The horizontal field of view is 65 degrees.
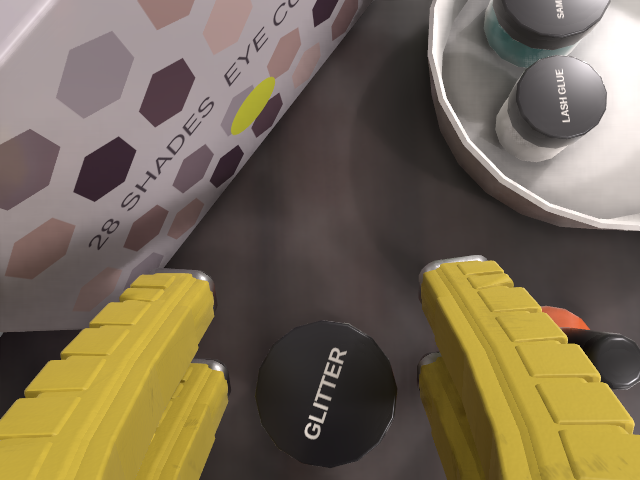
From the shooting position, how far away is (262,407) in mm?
153

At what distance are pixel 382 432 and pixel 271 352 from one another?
4.1 centimetres

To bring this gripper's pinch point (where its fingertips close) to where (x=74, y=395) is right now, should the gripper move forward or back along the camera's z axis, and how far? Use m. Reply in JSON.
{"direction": "back", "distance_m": 0.051}

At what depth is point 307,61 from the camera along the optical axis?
0.670ft

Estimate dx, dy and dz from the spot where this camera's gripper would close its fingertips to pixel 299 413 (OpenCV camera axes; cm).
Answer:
(-0.6, 2.4, 0.8)

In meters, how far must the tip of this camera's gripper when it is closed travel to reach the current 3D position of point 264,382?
0.025

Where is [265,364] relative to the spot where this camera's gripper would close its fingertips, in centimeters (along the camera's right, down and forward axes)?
(-1.7, 1.0, 1.1)

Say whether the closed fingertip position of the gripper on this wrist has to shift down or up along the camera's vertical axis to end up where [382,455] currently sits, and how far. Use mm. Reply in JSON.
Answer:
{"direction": "down", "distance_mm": 55}

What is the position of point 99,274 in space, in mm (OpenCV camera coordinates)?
(-73, 11, 167)

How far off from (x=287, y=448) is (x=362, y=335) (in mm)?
40

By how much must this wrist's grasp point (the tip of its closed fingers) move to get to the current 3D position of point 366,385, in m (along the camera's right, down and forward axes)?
(0.014, 0.015, 0.008)

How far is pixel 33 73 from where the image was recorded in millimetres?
95

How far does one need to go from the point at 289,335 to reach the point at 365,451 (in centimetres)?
4.1

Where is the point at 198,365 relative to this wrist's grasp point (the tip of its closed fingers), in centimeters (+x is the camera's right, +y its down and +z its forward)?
(-3.6, 0.8, 0.5)

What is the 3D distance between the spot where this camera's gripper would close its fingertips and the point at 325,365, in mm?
14

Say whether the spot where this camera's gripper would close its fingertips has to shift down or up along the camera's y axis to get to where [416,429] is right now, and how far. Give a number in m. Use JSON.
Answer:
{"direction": "down", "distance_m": 0.045}

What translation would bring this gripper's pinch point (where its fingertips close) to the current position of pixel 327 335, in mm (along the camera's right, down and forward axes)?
(3, 1, 11)

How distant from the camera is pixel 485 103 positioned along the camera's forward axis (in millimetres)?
210

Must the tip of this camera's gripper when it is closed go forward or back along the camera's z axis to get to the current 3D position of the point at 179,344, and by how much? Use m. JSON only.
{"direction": "back", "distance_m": 0.028}

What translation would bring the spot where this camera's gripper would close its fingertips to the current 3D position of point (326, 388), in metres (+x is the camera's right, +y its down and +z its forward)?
(0.002, 0.016, 0.009)
